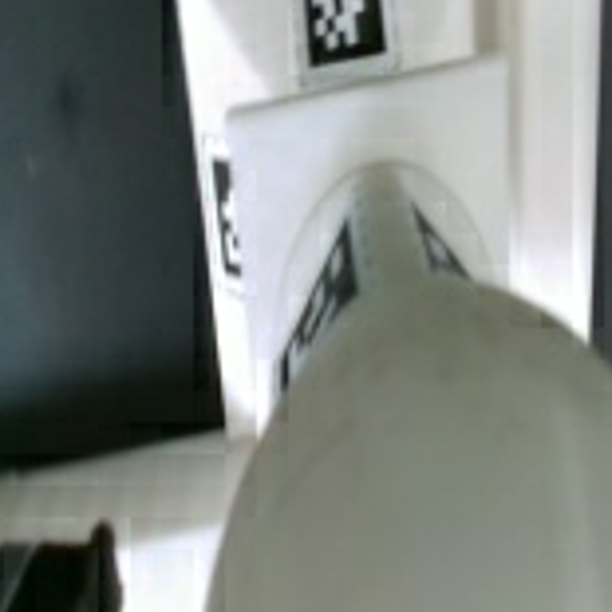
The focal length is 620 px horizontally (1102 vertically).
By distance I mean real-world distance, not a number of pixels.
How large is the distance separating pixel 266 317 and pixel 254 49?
0.049m

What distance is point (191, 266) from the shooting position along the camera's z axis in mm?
192

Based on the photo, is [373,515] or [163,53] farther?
[163,53]

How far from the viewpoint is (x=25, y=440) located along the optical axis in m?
0.202

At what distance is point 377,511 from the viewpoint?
0.063 m

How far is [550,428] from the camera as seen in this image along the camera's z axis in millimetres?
64

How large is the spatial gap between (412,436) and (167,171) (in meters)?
0.134

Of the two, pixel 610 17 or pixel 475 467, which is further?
pixel 610 17

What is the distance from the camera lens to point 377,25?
0.158 m

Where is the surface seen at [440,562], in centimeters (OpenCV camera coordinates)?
(1.3, 1.4, 6.1)

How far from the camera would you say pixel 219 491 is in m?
0.187

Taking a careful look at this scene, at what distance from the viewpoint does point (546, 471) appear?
0.063 m

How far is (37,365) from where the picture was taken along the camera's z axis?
19.6 cm

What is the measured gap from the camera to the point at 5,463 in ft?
0.667

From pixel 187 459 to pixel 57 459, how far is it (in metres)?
0.041

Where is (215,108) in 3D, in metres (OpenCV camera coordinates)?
(-0.024, -0.030, 0.169)

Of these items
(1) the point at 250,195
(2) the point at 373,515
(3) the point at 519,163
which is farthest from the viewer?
(3) the point at 519,163

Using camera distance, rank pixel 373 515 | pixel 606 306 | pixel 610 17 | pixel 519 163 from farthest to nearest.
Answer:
pixel 606 306
pixel 610 17
pixel 519 163
pixel 373 515

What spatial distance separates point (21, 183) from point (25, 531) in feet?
0.184

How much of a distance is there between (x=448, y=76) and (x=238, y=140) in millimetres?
42

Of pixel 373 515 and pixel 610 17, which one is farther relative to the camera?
pixel 610 17

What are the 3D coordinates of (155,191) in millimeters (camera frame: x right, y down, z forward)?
(-44, -19, 186)

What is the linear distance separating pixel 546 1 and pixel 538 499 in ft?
0.356
